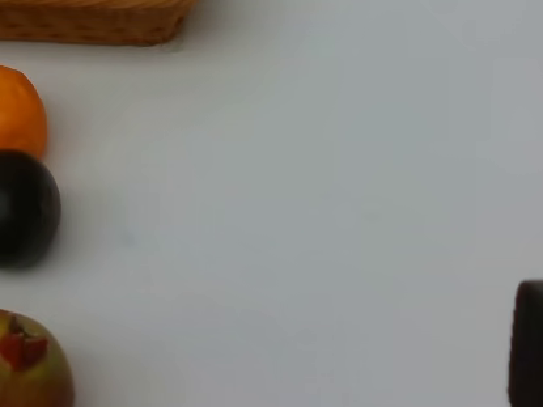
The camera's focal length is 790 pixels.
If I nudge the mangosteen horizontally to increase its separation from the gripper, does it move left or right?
left
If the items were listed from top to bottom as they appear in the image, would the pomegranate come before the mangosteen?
no
